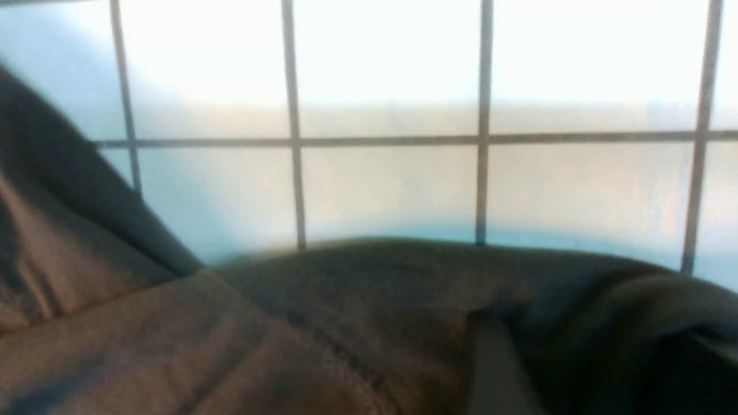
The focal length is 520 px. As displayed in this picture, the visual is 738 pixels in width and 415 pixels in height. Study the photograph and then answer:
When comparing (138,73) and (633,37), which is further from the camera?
(138,73)

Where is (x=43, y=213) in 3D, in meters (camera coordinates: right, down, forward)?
(-0.092, -0.001, 0.145)

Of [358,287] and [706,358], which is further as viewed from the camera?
[358,287]

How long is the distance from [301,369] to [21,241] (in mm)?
87

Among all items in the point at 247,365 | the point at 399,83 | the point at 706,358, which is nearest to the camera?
the point at 706,358

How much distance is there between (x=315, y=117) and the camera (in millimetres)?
122

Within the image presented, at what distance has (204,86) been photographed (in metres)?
0.126

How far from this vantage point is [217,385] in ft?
0.476

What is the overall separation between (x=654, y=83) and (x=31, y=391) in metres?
0.181

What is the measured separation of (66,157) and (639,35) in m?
0.144

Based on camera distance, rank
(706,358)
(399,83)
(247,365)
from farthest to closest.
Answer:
1. (247,365)
2. (399,83)
3. (706,358)

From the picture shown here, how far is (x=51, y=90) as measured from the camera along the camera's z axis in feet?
0.458

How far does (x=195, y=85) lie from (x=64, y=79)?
0.130 feet

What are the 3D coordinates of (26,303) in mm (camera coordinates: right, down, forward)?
(-101, 25, 150)

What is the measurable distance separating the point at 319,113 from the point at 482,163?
3.9 cm

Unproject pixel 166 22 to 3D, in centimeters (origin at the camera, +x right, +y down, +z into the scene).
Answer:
(-5.0, -4.6, 12.4)

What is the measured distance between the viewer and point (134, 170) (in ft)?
0.465

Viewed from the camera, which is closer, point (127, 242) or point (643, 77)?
point (643, 77)

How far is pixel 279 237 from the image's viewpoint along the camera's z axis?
0.137 meters

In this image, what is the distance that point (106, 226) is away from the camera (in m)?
0.146

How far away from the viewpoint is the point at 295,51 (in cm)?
11.9

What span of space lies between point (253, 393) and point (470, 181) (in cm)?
8.2

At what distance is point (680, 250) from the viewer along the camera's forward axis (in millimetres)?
116
